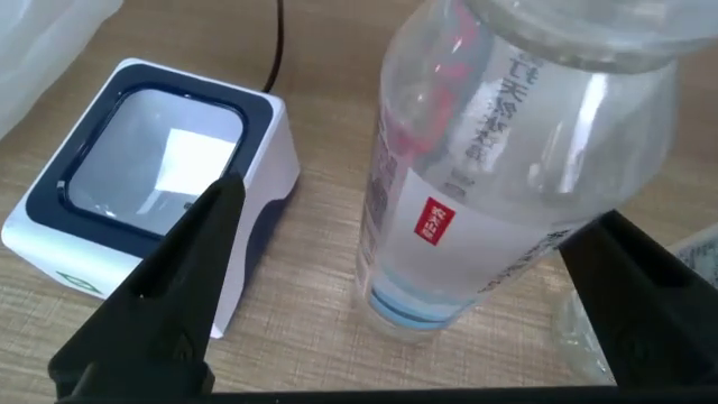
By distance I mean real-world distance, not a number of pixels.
The estimated distance from the spot at (325,231) to the spot at (537,322) is 138 mm.
As the crow flies, the spot at (498,185) to the spot at (369,44) is 291 mm.
From the lens, the spot at (325,231) is about 235 mm away.
Taking depth into account, the spot at (453,277) and the spot at (287,304) are 133 mm apart.
The range from the camera to the spot at (371,352) is 204 mm.
By my estimate, the spot at (498,185) is 71 mm from the camera.
The estimated depth of the spot at (287,304) from the camera is 213 mm.
